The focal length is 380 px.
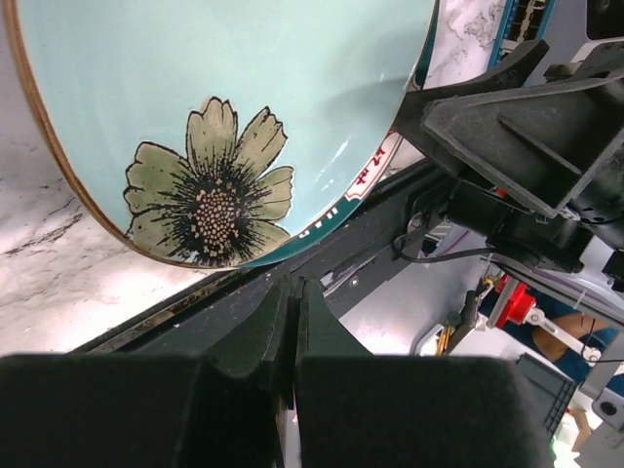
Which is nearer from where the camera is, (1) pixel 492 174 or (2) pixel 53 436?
(2) pixel 53 436

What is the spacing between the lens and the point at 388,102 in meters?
0.228

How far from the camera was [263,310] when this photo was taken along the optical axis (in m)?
0.105

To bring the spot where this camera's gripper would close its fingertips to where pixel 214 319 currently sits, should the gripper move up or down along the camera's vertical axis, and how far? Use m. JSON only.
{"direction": "down", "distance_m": 0.037}

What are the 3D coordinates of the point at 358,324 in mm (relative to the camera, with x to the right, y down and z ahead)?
(52, 104, 464)

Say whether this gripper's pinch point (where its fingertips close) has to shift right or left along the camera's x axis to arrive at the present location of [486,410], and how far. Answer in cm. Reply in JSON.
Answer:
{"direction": "right", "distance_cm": 2.0}

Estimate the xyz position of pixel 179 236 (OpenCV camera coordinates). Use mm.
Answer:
(-54, -1, 151)

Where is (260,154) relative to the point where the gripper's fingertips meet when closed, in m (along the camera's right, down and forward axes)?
(-0.018, -0.058, 0.027)

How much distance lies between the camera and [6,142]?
0.134 m

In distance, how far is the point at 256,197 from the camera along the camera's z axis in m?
0.184

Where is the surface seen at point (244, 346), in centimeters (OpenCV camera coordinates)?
(-1.5, 2.3, 8.1)

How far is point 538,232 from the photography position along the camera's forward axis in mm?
377

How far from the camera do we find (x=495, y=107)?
17.6 cm

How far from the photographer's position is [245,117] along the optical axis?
16.0 centimetres

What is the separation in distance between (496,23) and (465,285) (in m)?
0.559

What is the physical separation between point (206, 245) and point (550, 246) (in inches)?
13.67

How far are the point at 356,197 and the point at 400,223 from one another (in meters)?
0.177

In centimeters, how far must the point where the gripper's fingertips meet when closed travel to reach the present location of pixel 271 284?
15.0

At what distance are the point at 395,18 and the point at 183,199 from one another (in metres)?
0.148

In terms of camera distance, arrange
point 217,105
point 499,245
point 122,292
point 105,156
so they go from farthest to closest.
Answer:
point 499,245
point 122,292
point 217,105
point 105,156

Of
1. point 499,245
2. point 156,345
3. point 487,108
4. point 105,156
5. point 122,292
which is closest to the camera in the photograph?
point 105,156

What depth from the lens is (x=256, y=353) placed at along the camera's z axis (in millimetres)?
76

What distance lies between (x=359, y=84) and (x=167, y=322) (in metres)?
0.181

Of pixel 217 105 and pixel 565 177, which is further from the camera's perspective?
pixel 565 177

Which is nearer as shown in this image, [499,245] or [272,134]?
[272,134]

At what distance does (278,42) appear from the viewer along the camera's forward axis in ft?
0.522
